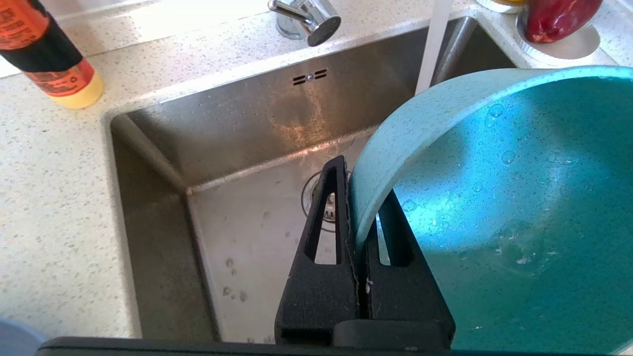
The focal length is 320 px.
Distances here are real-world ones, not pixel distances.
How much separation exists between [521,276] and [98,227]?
340 millimetres

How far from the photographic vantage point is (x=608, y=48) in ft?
1.364

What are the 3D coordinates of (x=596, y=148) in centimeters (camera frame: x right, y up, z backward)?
(10.6, 1.4, -12.5)

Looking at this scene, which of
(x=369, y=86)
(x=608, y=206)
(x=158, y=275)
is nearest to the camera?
(x=608, y=206)

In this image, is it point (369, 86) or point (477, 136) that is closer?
point (477, 136)

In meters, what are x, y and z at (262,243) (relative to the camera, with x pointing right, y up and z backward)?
(-0.096, -0.101, -0.539)

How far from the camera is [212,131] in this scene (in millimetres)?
465

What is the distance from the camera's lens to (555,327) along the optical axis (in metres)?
0.131

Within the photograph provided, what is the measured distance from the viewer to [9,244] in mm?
291

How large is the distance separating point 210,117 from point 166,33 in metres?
0.115

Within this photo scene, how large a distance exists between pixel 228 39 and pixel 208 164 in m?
0.202

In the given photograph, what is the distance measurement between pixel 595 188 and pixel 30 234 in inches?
16.44

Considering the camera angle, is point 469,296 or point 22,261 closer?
point 469,296

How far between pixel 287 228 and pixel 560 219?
444 millimetres

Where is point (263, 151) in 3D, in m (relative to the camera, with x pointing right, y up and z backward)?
(-0.098, 0.054, -0.556)

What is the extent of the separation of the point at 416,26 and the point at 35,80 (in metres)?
0.457

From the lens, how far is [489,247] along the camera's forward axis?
156mm

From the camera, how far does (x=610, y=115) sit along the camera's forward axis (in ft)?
0.372

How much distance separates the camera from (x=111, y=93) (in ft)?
1.234

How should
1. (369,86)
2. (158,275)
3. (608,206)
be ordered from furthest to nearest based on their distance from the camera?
(369,86)
(158,275)
(608,206)

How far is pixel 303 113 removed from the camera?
51.1cm

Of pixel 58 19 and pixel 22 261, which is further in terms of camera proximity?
pixel 58 19

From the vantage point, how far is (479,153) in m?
0.144
